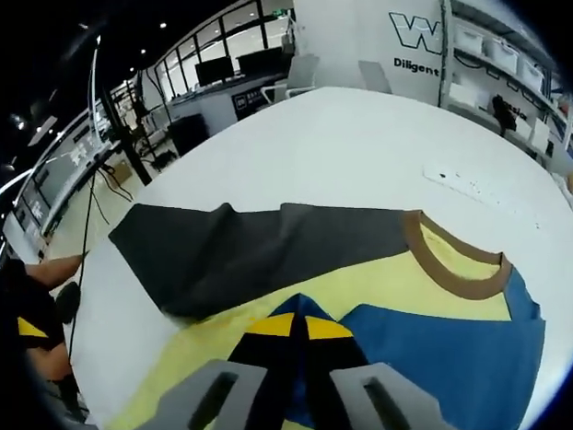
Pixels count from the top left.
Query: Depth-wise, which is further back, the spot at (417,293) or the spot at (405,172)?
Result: The spot at (405,172)
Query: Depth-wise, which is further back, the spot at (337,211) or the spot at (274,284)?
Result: The spot at (337,211)
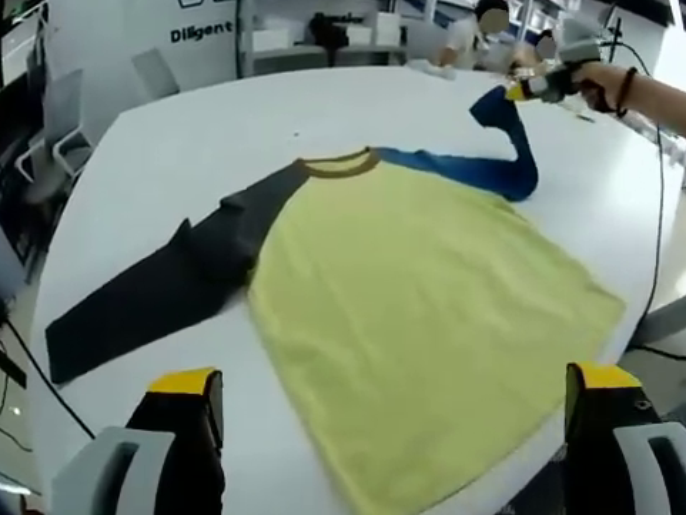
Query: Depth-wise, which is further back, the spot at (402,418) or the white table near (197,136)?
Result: The white table near (197,136)
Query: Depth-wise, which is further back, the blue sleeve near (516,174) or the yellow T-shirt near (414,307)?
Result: The blue sleeve
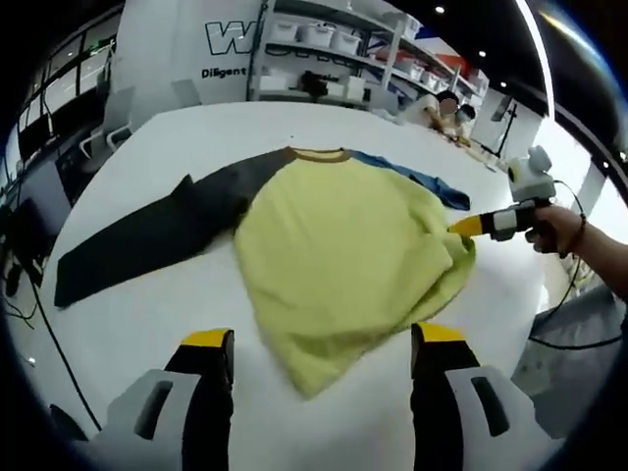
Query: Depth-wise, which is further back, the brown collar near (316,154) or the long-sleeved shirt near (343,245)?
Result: The brown collar
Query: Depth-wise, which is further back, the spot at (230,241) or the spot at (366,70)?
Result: The spot at (366,70)
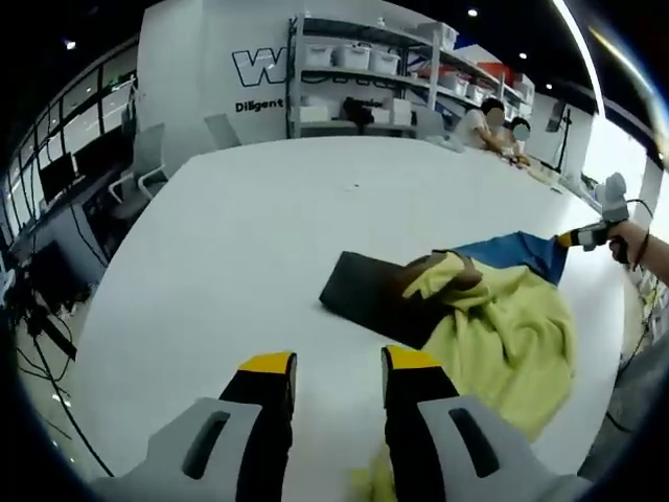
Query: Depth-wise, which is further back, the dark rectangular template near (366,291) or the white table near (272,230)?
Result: The white table
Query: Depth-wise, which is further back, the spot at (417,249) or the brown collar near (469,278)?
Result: The spot at (417,249)
